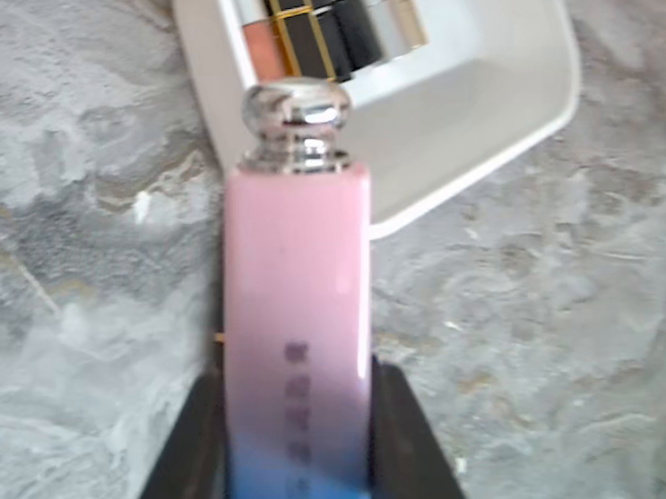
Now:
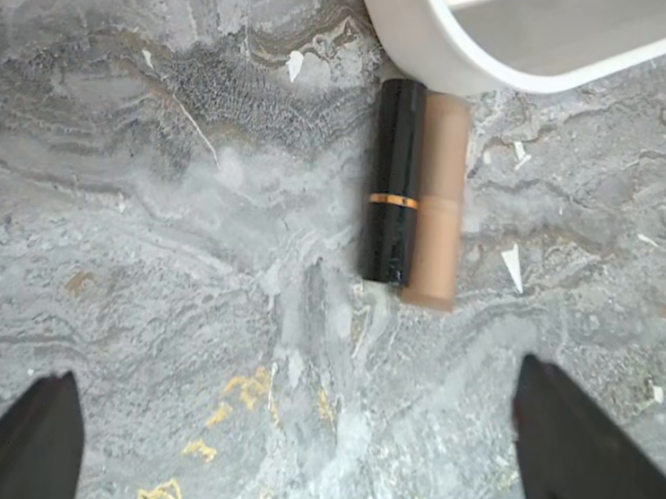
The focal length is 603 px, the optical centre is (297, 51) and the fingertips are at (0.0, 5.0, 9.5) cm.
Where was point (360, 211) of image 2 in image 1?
[205, 349]
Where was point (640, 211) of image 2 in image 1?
[447, 301]
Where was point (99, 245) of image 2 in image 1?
out of view
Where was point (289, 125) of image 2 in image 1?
[135, 270]
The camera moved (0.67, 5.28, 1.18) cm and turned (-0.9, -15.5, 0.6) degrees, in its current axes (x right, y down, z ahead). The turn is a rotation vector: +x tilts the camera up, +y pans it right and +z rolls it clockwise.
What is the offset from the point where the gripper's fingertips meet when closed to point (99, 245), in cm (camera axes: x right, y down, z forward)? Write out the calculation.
Same point in image 1: out of view, so can't triangulate
Depth by eye ≈ 21.4 cm
Right of the camera ≈ -7.0 cm
Down from the camera ≈ 6.4 cm
From the fingertips = (right, down, depth) - fingertips = (-7.0, 6.4, 21.4) - (0.0, 5.0, 9.5) = (-7.0, 1.4, 11.9) cm
Is that point where the fingertips would close? no
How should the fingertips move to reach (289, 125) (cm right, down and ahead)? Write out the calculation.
Same point in image 1: (135, 270)
Lens distortion: small, but non-square pixels can throw off triangulation
Depth by eye ≈ 24.8 cm
Right of the camera ≈ -0.4 cm
Down from the camera ≈ 2.9 cm
From the fingertips = (right, down, depth) - fingertips = (-0.4, 2.9, 24.8) - (0.0, 5.0, 9.5) = (-0.4, -2.1, 15.3) cm
Is that point where the fingertips would close? no
